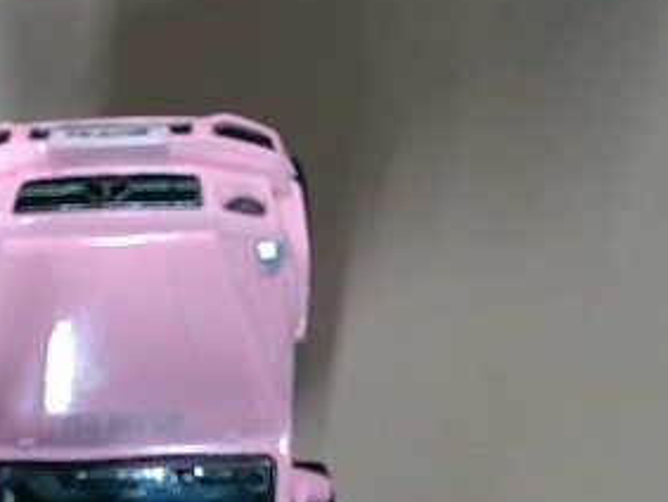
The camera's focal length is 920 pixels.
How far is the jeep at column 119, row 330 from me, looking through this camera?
11.8 cm

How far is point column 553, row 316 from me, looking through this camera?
23.1 cm

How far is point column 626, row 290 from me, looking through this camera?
23.1 cm

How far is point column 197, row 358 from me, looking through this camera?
12.2 cm

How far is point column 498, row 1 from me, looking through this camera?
19.5 cm

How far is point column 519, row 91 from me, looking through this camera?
20.5 cm

